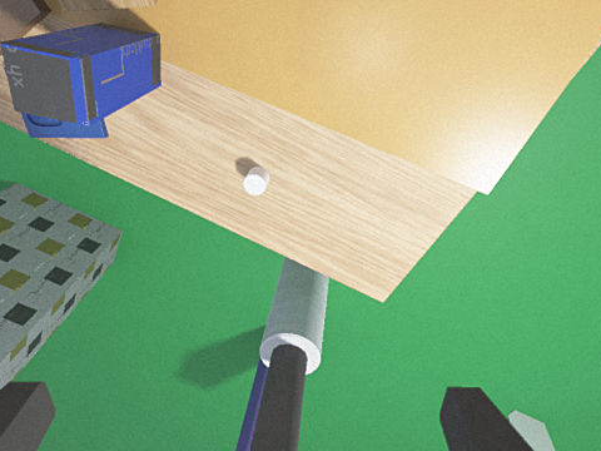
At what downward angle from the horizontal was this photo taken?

~58 deg

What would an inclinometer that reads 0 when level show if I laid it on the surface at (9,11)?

~0 deg

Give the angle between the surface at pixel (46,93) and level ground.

~0 deg

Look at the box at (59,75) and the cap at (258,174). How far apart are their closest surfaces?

~0.13 m

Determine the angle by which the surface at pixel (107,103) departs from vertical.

~0 deg

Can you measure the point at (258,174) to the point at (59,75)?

~0.21 m

